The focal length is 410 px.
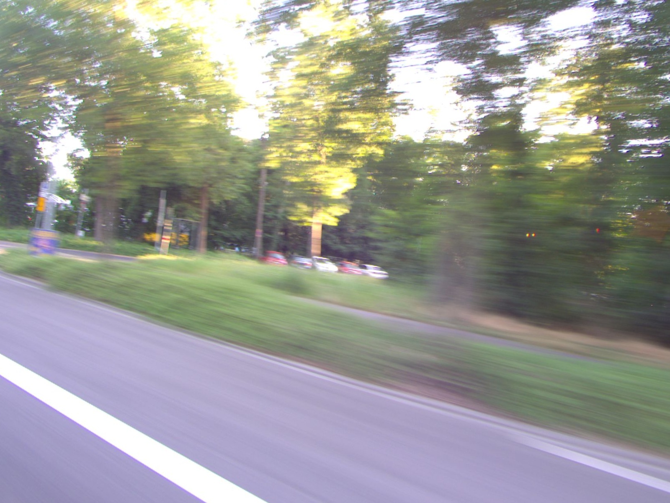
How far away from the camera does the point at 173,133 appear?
10846 mm

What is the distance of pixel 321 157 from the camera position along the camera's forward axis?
712cm

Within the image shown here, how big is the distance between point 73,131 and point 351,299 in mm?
8854

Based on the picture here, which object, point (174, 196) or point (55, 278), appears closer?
point (55, 278)

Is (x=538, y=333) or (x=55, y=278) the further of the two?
(x=538, y=333)

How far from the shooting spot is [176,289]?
858 centimetres

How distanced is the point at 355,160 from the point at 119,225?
39.9m

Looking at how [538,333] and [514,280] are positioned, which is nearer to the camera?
[538,333]

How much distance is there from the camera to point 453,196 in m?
5.84

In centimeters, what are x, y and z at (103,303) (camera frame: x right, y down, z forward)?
(-483, 105, 880)

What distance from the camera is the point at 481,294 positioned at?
13583mm

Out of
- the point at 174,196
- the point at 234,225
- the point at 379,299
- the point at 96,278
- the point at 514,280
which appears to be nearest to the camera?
the point at 96,278

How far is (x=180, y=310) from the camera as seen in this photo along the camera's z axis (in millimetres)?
7741

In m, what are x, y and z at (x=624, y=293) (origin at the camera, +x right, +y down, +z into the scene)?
(11.53, 1.60, 16.05)

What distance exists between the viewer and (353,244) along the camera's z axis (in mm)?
46421

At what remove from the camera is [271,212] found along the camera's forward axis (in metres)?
42.2

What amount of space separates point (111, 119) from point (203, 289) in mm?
5483

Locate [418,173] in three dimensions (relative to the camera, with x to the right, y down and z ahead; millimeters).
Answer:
(1410, -1263, 6964)

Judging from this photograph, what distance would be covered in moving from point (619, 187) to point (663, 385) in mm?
2394

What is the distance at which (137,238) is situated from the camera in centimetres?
3813

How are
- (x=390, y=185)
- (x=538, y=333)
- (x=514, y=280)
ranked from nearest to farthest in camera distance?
(x=390, y=185)
(x=538, y=333)
(x=514, y=280)

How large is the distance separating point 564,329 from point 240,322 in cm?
1110

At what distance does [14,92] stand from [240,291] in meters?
7.20
